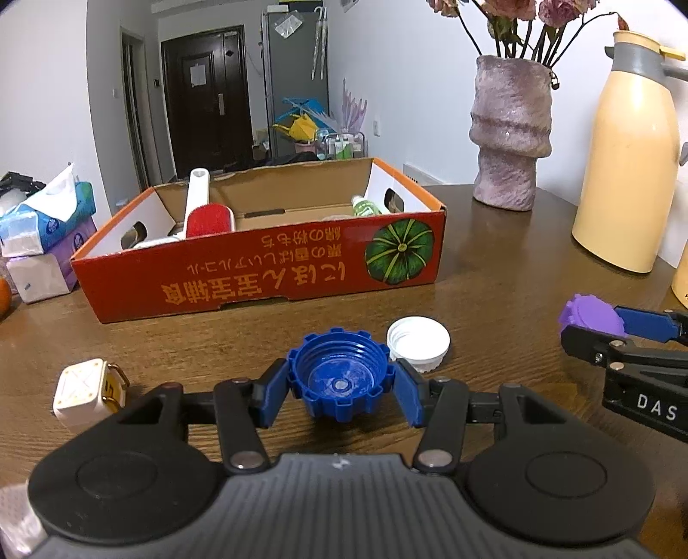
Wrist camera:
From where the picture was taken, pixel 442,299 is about 0.263 metres away.
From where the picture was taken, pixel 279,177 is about 0.420 metres away.
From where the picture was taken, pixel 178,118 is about 3.556 metres away.
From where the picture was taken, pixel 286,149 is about 2.661 metres away.
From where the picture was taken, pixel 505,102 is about 0.356 metres away.
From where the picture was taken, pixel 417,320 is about 0.217 metres away.
